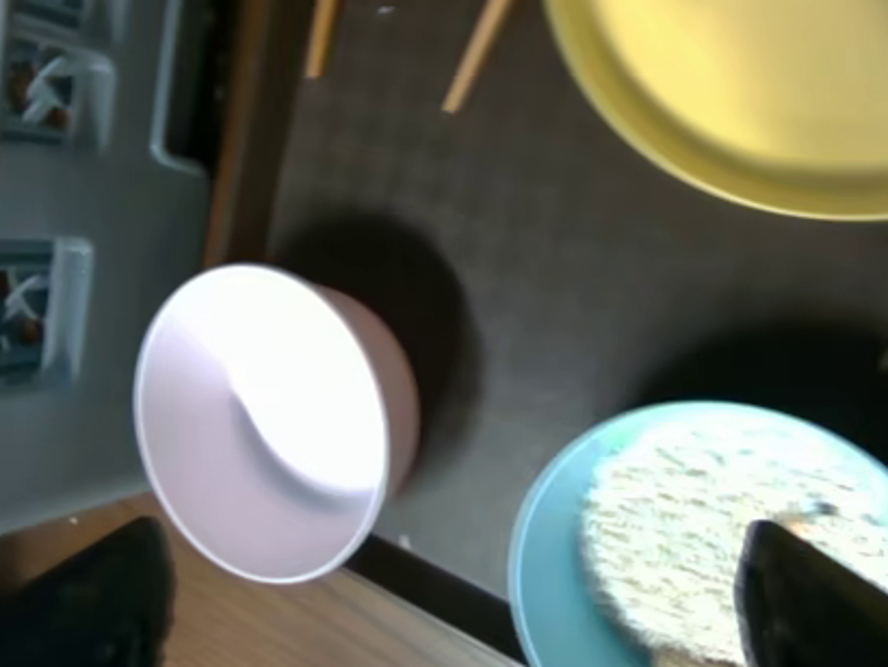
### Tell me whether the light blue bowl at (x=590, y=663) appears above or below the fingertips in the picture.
Below

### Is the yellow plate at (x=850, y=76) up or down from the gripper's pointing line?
Up

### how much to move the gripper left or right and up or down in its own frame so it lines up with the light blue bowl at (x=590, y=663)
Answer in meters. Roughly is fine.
Right by 0.05 meters / down by 0.13 meters

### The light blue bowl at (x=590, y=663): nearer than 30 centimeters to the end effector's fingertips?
Yes

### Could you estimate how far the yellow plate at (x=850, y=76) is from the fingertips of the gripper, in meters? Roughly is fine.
0.19 meters

